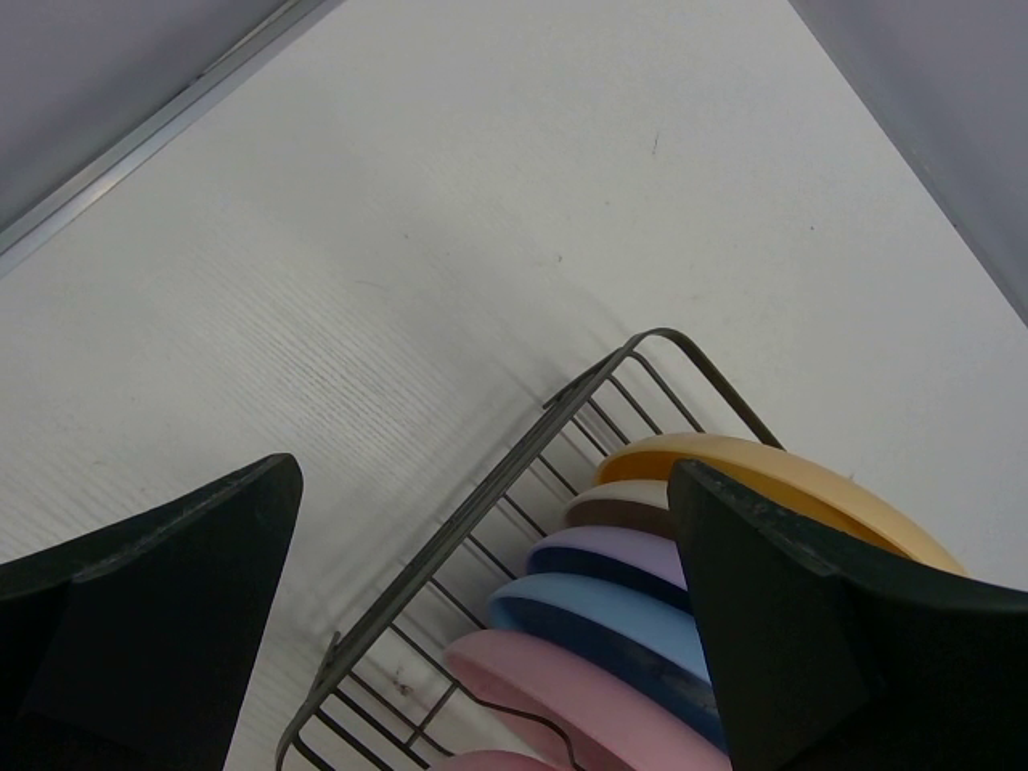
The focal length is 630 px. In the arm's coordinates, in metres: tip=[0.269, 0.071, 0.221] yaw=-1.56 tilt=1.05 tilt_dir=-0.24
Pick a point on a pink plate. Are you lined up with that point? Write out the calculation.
Pink plate: at (619, 731)
Where the gripper would land if it went straight down: (349, 466)
Error right in the picture ≈ 0.063 m
Error up in the picture ≈ -0.086 m
Picture right, in the arm's axes = (cos(yaw), sin(yaw)) = (cos(-1.56), sin(-1.56)) = (0.011, -1.000)
Picture up, in the arm's axes = (-sin(yaw), cos(yaw)) = (1.000, 0.011)
Move = error right × picture right + error up × picture up = 0.063 × (0.011, -1.000) + (-0.086) × (1.000, 0.011) = (-0.085, -0.064) m
Target = tip + move = (0.269, 0.071) + (-0.085, -0.064) = (0.184, 0.007) m
Length of the move = √((-0.085)² + (-0.064)²) = 0.106 m
Lined up (within 0.02 m)? 0.106 ≥ 0.02, so no
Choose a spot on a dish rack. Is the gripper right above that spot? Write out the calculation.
Dish rack: at (379, 713)
Where the gripper would land if it went straight down: (349, 466)
Error right in the picture ≈ 0.020 m
Error up in the picture ≈ -0.130 m
Picture right, in the arm's axes = (cos(yaw), sin(yaw)) = (cos(-1.56), sin(-1.56)) = (0.011, -1.000)
Picture up, in the arm's axes = (-sin(yaw), cos(yaw)) = (1.000, 0.011)
Move = error right × picture right + error up × picture up = 0.020 × (0.011, -1.000) + (-0.130) × (1.000, 0.011) = (-0.130, -0.021) m
Target = tip + move = (0.269, 0.071) + (-0.130, -0.021) = (0.139, 0.050) m
Length of the move = √((-0.130)² + (-0.021)²) = 0.132 m
Lined up (within 0.02 m)? 0.132 ≥ 0.02, so no
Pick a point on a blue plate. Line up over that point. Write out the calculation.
Blue plate: at (622, 630)
Where the gripper would land if it went straight down: (349, 466)
Error right in the picture ≈ 0.071 m
Error up in the picture ≈ -0.057 m
Picture right, in the arm's axes = (cos(yaw), sin(yaw)) = (cos(-1.56), sin(-1.56)) = (0.011, -1.000)
Picture up, in the arm's axes = (-sin(yaw), cos(yaw)) = (1.000, 0.011)
Move = error right × picture right + error up × picture up = 0.071 × (0.011, -1.000) + (-0.057) × (1.000, 0.011) = (-0.056, -0.072) m
Target = tip + move = (0.269, 0.071) + (-0.056, -0.072) = (0.213, -0.001) m
Length of the move = √((-0.056)² + (-0.072)²) = 0.091 m
Lined up before moving (within 0.02 m)? 0.091 ≥ 0.02, so no
